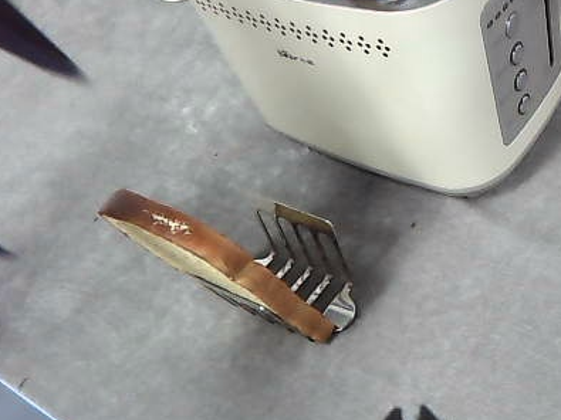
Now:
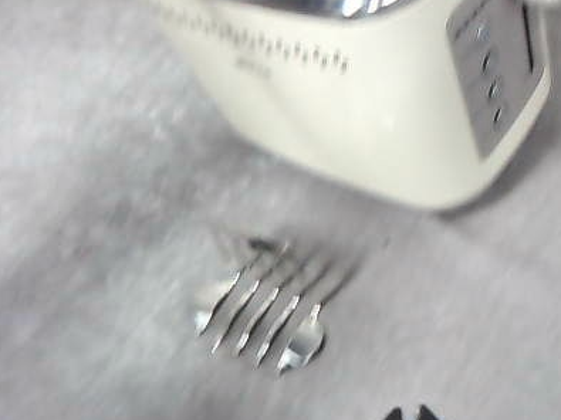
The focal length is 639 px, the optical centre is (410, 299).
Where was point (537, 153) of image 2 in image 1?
[554, 143]
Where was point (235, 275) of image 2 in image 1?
[269, 255]
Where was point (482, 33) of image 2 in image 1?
[510, 25]
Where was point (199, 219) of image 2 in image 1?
[234, 204]
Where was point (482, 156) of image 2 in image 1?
[505, 143]
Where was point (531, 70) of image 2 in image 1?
[551, 64]
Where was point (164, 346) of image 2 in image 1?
[202, 320]
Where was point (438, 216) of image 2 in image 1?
[462, 199]
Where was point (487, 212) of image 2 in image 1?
[509, 195]
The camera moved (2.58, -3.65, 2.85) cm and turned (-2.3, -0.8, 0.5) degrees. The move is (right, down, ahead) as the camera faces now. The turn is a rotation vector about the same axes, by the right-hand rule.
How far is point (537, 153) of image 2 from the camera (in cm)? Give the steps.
Same point in image 1: (554, 143)
Lens distortion: small
Without the rotation = (554, 143) rotated by (2.3, 0.8, -0.5) degrees = (564, 114)
Shift in y = 114 - 153 = -39 px
Pixels from centre = 114 - 299 = -185 px
Depth = (focal length * move down - pixels from centre * move ahead) / shift = (639 * (-3.65) - (-185) * 2.85) / (-39) = (-2332.35 - (-527.25)) / (-39) = -1805.1 / (-39) = 46.3 cm
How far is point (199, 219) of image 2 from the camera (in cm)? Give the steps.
Same point in image 1: (234, 204)
Lens distortion: small
Without the rotation = (234, 204) rotated by (2.3, 0.8, -0.5) degrees = (241, 180)
Shift in x = 241 - 199 = 42 px
Pixels from centre = 241 - 410 = -169 px
Depth = (focal length * move right - pixels from centre * move ahead) / shift = (639 * 2.58 - (-169) * 2.85) / 42 = (1648.62 - (-481.65)) / 42 = 2130.27 / 42 = 50.7 cm
